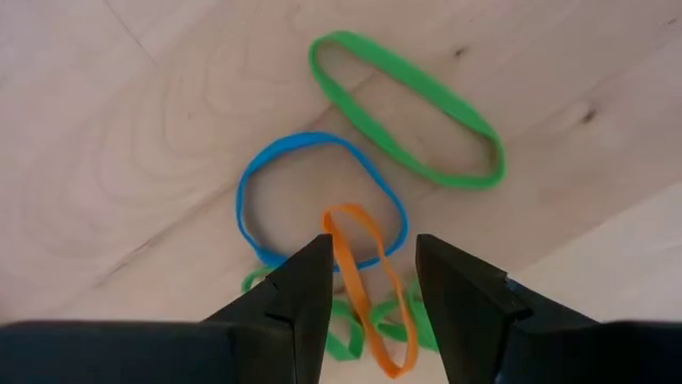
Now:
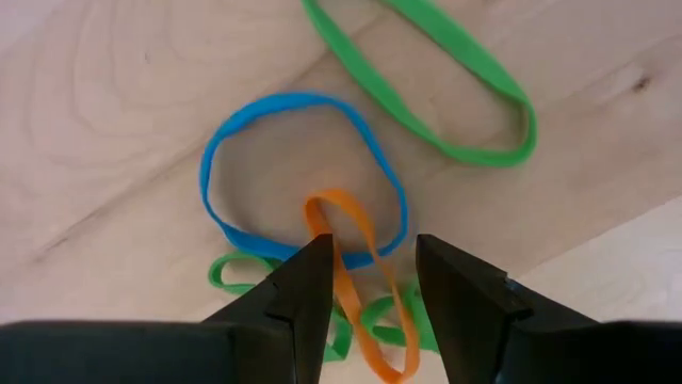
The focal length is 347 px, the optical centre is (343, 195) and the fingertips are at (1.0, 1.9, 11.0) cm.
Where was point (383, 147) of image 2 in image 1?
[381, 174]
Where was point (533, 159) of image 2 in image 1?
[505, 181]
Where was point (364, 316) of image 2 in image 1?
[374, 316]
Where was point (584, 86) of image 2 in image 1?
[541, 121]
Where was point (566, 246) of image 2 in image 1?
[546, 252]
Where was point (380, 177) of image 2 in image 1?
[382, 196]
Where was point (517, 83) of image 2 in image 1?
[486, 122]
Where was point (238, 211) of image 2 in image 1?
[266, 233]
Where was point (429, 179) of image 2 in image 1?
[422, 200]
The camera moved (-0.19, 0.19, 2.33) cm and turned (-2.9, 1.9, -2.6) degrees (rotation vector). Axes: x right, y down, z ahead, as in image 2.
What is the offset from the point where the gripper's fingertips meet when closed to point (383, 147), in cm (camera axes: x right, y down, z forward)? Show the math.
Match in image 1: (381, 174)
Lens distortion: small
With the camera's turn undone = (381, 174) rotated by (2.9, -1.9, 2.6) degrees = (371, 158)
Disparity in x = 371 − 383 = -12 px
Pixels from centre = 371 − 343 = 28 px
Depth = (focal length × move right − pixels from centre × move ahead) / disparity = (347 × (-0.19) − 28 × 2.33) / (-12) = (-65.93 − 65.24) / (-12) = -131.17 / (-12) = 10.9 cm
Right of the camera = (x − centre x) × depth / focal length = (383 − 343) × 10.9 / 347 = 1.3 cm
Down from the camera = (y − centre y) × depth / focal length = (147 − 195) × 10.9 / 347 = -1.5 cm
From the fingertips = (right, down, depth) − fingertips = (1.3, -1.5, 10.9) − (1.0, 1.9, 11.0) = (0.3, -3.4, -0.1) cm
Would closing now pinch that exact spot? no
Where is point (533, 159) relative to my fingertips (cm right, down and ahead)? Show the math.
Match in image 1: (505, 181)
Lens distortion: small
With the camera's turn undone = (505, 181) rotated by (2.9, -1.9, 2.6) degrees = (492, 171)
Disparity in x = 492 − 533 = -41 px
Pixels from centre = 492 − 343 = 149 px
Depth = (focal length × move right − pixels from centre × move ahead) / disparity = (347 × (-0.19) − 149 × 2.33) / (-41) = (-65.93 − 347.17) / (-41) = -413.1 / (-41) = 10.1 cm
Right of the camera = (x − centre x) × depth / focal length = (533 − 343) × 10.1 / 347 = 5.5 cm
Down from the camera = (y − centre y) × depth / focal length = (159 − 195) × 10.1 / 347 = -1.0 cm
From the fingertips = (right, down, depth) − fingertips = (5.5, -1.0, 10.1) − (1.0, 1.9, 11.0) = (4.5, -2.9, -0.9) cm
Would closing now pinch that exact spot? no
